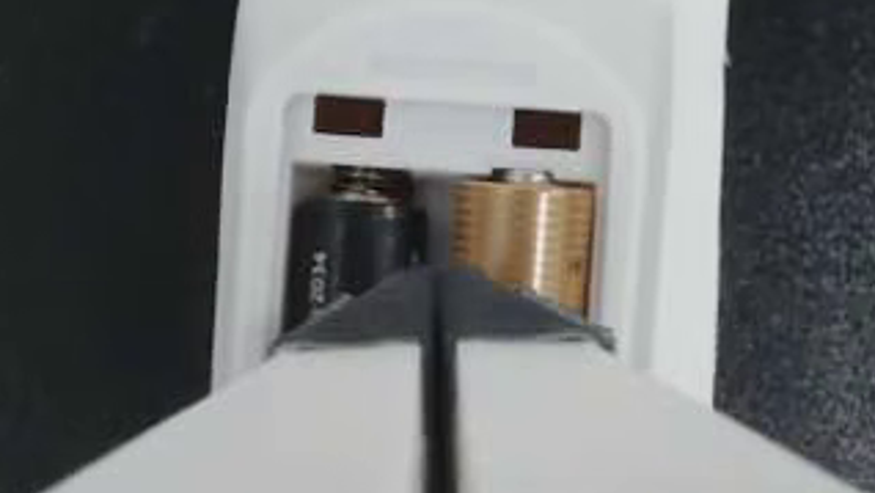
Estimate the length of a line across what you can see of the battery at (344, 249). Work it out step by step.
Real span ≈ 1.2 cm
Opposite edges: (290, 249), (411, 249)
Span in pixels = 411 - 290 = 121 px
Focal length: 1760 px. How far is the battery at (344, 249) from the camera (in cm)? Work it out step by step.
Depth = focal length × real span / span in pixels = 1760 × 1.2 / 121 = 17.5 cm
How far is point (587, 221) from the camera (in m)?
0.18
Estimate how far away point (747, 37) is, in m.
0.20
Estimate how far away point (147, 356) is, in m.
0.19
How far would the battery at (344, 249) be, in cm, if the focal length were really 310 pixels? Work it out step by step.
Depth = focal length × real span / span in pixels = 310 × 1.2 / 121 = 3.1 cm
